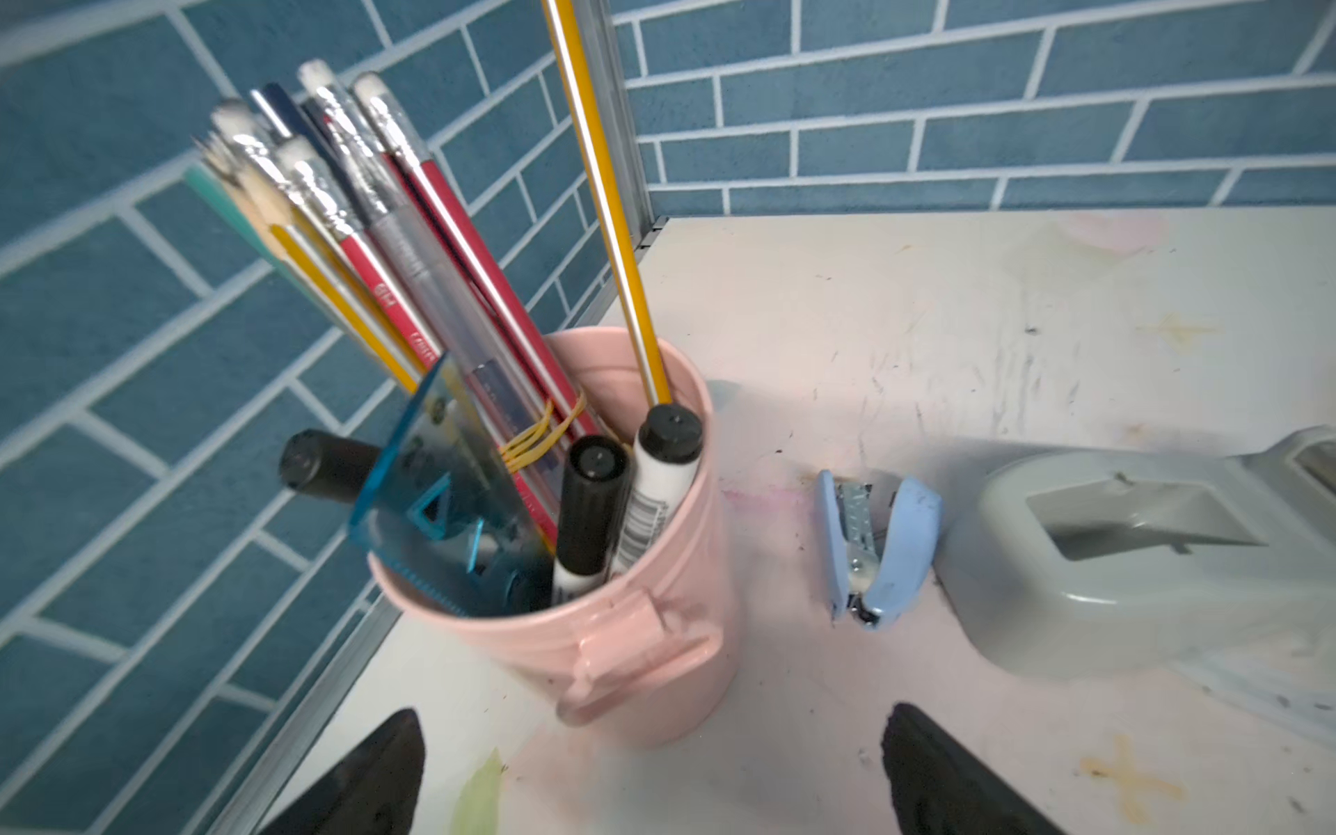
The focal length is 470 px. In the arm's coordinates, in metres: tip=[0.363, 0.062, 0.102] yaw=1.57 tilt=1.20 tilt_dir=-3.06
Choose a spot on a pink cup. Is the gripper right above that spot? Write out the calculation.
Pink cup: at (656, 624)
Spot straight below the gripper: (708, 786)
Gap right in the picture ≈ 0.001 m
Gap up in the picture ≈ 0.017 m
Picture right, in the arm's axes = (cos(yaw), sin(yaw)) = (cos(1.57), sin(1.57)) = (0.001, 1.000)
Picture up, in the arm's axes = (-sin(yaw), cos(yaw)) = (-1.000, 0.001)
Move = gap right * picture right + gap up * picture up = 0.001 * (0.001, 1.000) + 0.017 * (-1.000, 0.001) = (-0.017, 0.001) m
Target = tip + move = (0.363, 0.062) + (-0.017, 0.001) = (0.346, 0.063) m
Length of the move = sqrt((-0.017)^2 + 0.001^2) = 0.017 m
Lined up (within 0.02 m)? 0.017 < 0.02, so yes
